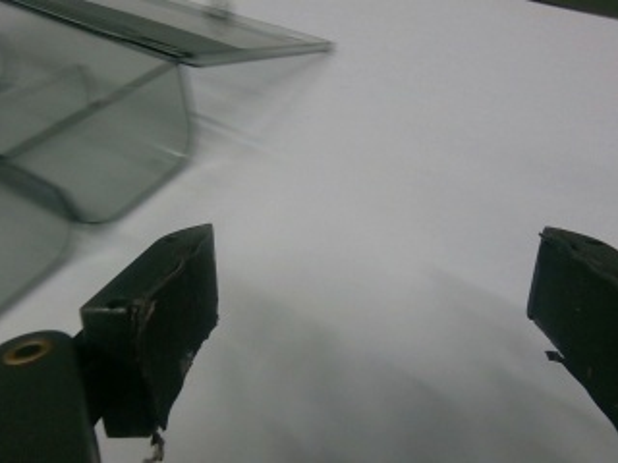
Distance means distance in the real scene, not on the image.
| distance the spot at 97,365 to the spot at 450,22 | 32 cm |
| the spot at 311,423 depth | 12 cm |
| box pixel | 58,164 |
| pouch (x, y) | Can't see any pouch |
